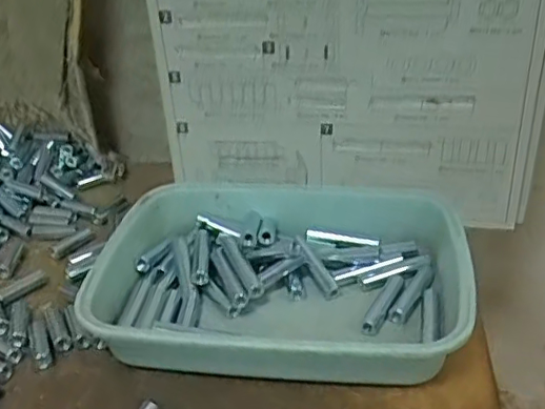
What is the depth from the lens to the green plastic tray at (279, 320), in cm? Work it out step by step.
Opposite edges: (85, 275), (476, 295)
Real size parallel to the image plane ≈ 35.1 cm
Size in pixels = √((476 - 85)² + (295 - 275)²) = 392 px
Focal length ≈ 630 px
Distance from the camera = focal length · real size / size in pixels = 630 · 35.1 / 392 = 56.4 cm
